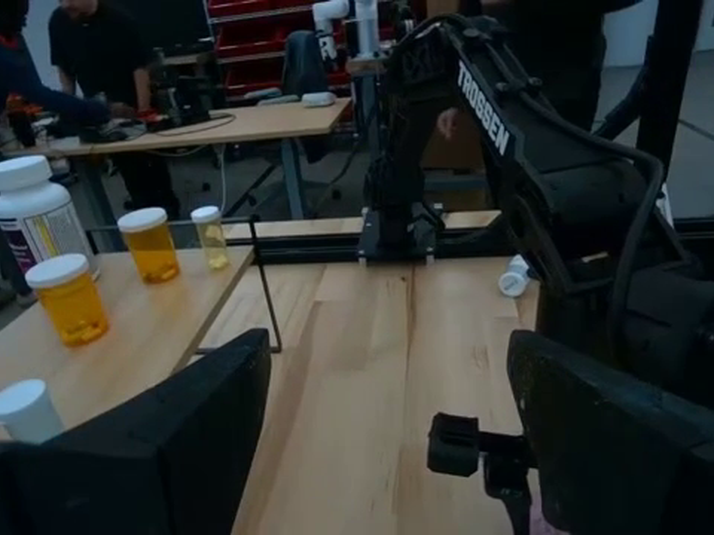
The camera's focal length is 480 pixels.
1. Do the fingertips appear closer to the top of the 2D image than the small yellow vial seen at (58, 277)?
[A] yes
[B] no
[B] no
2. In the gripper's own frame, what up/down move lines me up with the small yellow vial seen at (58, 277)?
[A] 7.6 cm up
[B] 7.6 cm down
[B] 7.6 cm down
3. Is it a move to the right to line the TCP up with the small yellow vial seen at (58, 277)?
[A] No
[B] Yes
[A] No
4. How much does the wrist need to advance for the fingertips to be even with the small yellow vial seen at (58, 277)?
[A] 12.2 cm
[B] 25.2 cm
[B] 25.2 cm
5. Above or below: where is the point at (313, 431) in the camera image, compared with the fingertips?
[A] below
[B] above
[A] below
